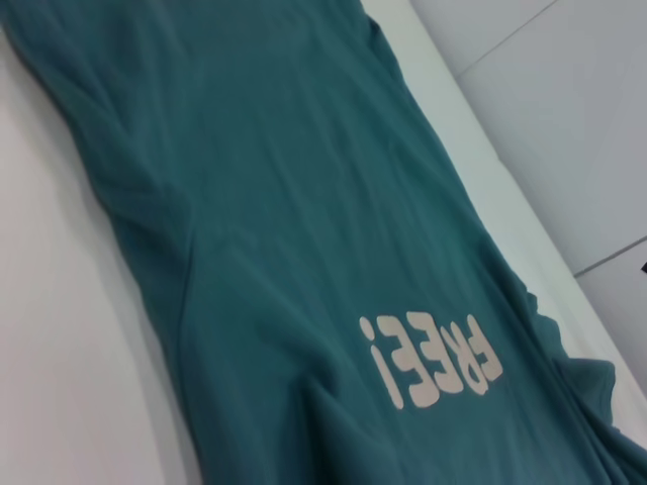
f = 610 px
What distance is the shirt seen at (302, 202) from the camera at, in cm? It's roughly 34.9cm from the lens.
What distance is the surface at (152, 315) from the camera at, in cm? It's roughly 21.8cm from the lens.
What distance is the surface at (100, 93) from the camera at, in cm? It's roughly 25.4cm from the lens.
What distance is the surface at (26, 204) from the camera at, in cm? It's roughly 20.3cm from the lens.
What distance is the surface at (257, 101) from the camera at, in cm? It's roughly 37.7cm from the lens.
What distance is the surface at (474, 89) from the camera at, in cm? It's roughly 102.7cm from the lens.
